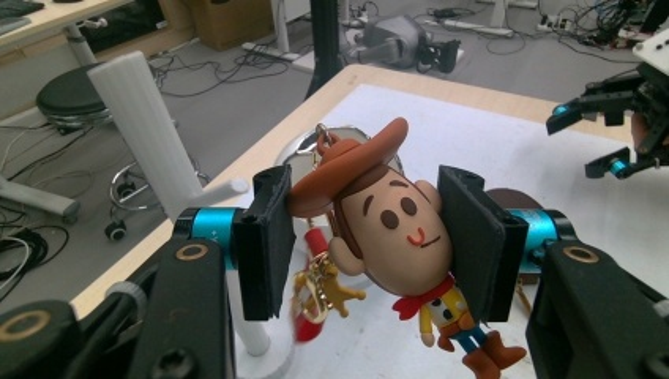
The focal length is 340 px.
Question: how about pixel (90, 87), is it farther than 200 cm from the camera
Answer in JSON.
Answer: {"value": false}

Question: what's the real distance pixel (393, 348) to pixel (134, 239)
Answer in cm. Answer in JSON.
Answer: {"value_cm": 115.4}

Question: Is it pixel (272, 56) or pixel (237, 105) that's closer to the camera? Answer in JSON.
Answer: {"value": "pixel (237, 105)"}

